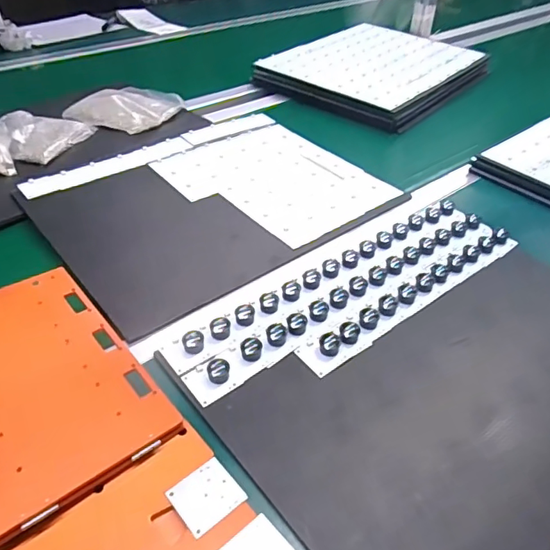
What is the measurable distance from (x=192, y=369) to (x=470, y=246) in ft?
1.292

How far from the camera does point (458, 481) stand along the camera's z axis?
1.427 ft

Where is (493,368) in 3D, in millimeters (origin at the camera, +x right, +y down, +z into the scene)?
(237, 101, 541)

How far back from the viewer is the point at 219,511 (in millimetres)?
375

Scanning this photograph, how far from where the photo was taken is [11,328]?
0.467 meters

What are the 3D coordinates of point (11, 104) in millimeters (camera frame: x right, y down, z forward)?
(-664, -430, 1260)

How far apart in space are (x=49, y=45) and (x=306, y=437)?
1.239m

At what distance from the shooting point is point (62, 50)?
4.187 ft

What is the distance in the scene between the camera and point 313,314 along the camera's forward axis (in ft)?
1.841

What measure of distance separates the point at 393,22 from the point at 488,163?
169.0cm

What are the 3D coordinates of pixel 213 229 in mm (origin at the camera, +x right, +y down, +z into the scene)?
(-87, -65, 709)

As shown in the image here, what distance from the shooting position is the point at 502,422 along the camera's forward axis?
19.09 inches

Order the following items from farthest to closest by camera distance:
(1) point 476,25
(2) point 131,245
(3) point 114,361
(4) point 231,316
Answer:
(1) point 476,25
(2) point 131,245
(4) point 231,316
(3) point 114,361

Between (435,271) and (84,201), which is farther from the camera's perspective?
(84,201)

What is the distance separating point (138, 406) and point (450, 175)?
2.227 ft

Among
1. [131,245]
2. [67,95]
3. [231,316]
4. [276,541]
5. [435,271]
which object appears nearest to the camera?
[276,541]

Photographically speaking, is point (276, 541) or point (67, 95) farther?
point (67, 95)

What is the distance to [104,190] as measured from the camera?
74.6 centimetres

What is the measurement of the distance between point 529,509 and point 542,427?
9.4 cm

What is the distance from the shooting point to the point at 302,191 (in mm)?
781

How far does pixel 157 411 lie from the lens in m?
0.423

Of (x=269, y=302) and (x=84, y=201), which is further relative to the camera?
(x=84, y=201)

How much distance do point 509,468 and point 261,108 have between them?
821mm
